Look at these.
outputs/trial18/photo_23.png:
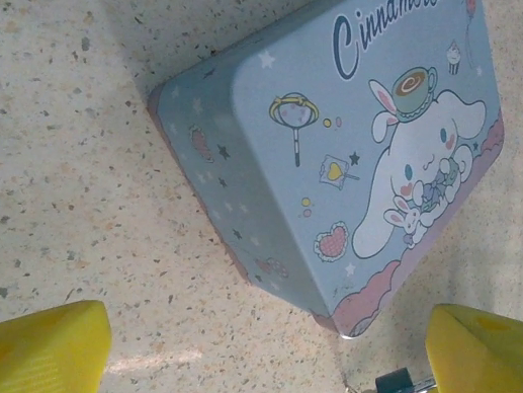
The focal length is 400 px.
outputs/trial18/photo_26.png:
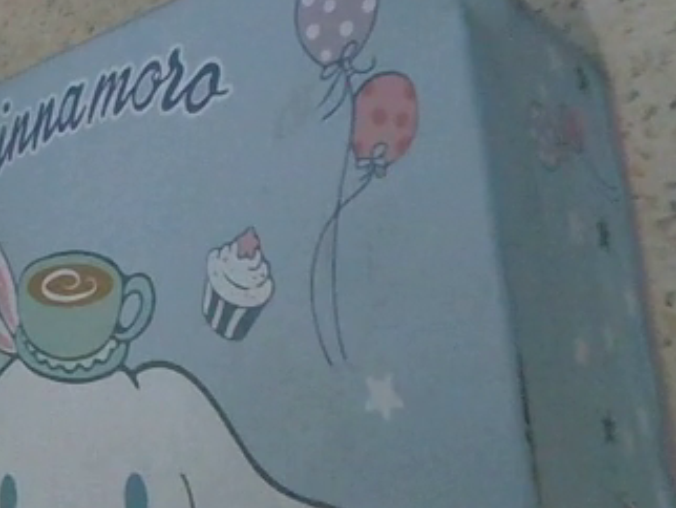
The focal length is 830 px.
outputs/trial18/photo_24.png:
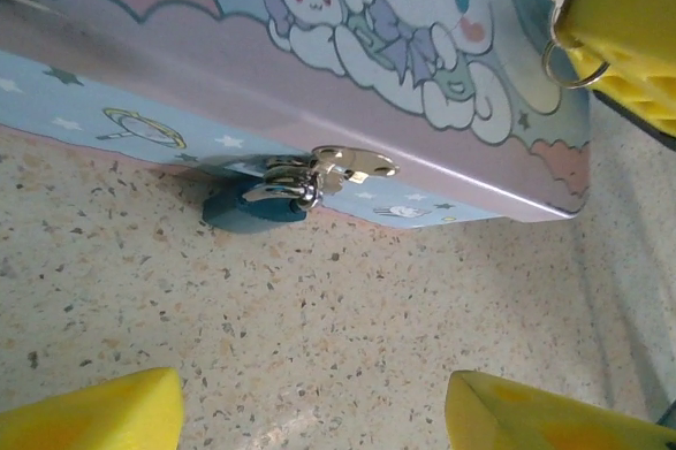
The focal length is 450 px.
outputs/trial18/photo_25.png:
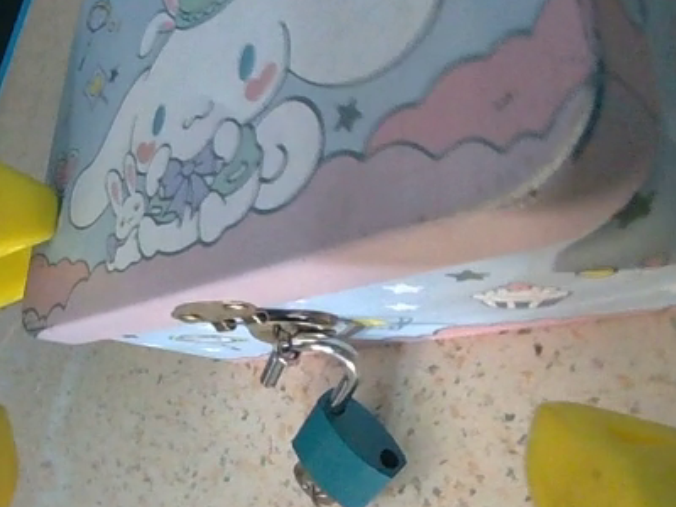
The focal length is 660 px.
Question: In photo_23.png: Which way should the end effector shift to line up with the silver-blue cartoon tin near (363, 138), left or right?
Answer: Right

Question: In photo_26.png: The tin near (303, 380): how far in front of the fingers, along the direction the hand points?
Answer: 2.1 cm

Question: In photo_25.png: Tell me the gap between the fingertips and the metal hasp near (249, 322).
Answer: 4.8 cm

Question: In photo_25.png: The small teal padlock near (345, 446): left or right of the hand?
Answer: Right

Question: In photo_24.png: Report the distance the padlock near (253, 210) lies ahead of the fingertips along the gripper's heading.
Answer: 4.8 cm

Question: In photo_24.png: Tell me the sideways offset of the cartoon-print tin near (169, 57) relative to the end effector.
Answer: Left by 2.2 cm

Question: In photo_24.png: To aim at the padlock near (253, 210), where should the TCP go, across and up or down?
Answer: Left by 1.7 cm and up by 2.0 cm

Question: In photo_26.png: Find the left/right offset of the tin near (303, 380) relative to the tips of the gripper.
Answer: Left by 0.8 cm

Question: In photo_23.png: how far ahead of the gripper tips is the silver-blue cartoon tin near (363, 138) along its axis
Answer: 8.6 cm

